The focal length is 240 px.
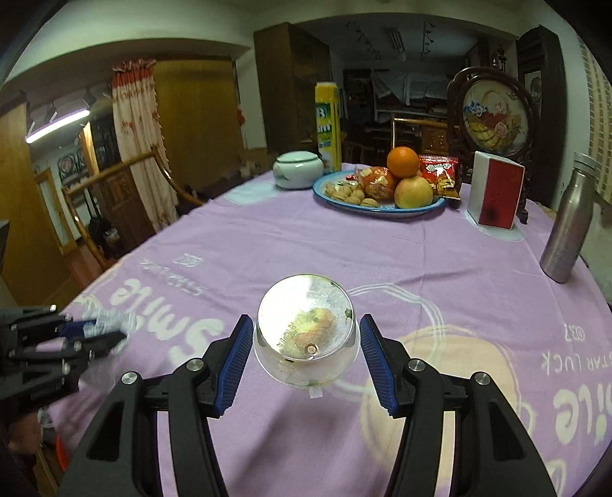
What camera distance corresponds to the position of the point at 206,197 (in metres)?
1.784

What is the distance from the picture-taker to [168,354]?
0.206 m

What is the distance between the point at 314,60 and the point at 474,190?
280.5 centimetres

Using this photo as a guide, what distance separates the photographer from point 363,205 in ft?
1.407

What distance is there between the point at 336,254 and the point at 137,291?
1.032 feet

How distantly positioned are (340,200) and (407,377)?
1.396 feet

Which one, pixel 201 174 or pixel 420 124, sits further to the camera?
pixel 201 174

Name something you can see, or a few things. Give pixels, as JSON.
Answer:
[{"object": "clear fruit jelly cup", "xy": [306, 331]}]

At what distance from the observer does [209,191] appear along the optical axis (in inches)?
75.73

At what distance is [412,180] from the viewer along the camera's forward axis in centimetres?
41.3

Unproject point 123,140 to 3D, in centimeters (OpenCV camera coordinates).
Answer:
(-131.8, -86.1, 113.2)

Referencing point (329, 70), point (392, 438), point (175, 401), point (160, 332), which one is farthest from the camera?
point (329, 70)

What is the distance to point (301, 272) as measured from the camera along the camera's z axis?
308 mm

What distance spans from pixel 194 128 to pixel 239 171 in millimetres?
723

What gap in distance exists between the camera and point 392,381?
0.068 m

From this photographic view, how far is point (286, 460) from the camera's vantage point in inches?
4.89

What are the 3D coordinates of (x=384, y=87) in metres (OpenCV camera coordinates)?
(1.596, -3.612, 3.737)

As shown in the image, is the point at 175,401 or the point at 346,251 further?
the point at 346,251
